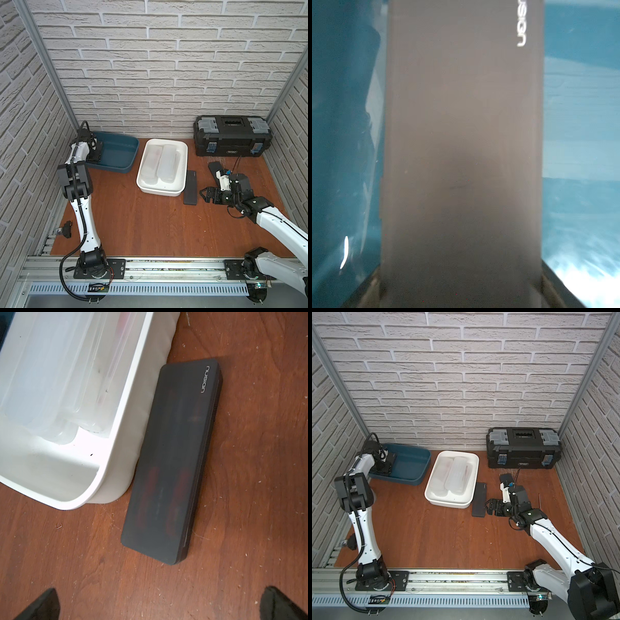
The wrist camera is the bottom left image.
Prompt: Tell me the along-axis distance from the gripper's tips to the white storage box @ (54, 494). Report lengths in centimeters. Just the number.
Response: 13.6

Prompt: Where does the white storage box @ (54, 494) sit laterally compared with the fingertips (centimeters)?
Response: 11.9 left

